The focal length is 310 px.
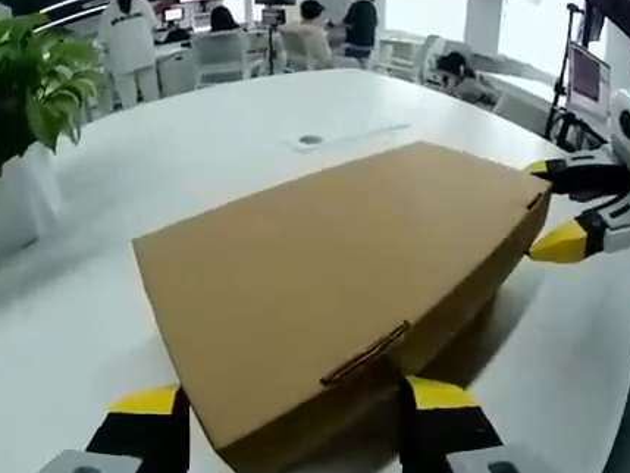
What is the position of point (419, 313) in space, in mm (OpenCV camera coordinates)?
(39, 28, 109)

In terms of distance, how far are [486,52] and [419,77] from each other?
9.628 ft

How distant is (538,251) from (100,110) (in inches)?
144.18

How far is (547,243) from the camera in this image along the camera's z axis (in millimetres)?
179

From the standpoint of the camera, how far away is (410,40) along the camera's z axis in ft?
13.303

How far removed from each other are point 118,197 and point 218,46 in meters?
2.471

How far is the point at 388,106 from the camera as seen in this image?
0.732m

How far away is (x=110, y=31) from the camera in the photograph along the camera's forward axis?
1681 mm

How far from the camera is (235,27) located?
2.219 meters

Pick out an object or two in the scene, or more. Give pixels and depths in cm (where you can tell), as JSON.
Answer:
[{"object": "closed brown shoe box", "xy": [334, 284], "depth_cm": 12.3}, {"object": "white round tabletop", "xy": [25, 350]}]

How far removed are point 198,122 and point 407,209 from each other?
1.884 feet

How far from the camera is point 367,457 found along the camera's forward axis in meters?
0.165

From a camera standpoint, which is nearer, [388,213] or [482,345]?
[388,213]

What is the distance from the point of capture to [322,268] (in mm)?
132

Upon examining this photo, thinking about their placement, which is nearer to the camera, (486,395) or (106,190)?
(486,395)

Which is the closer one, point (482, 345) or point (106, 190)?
point (482, 345)

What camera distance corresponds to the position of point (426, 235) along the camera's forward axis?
0.494ft

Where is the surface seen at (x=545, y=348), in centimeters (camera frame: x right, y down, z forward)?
(22.4, 10.2, 22.3)
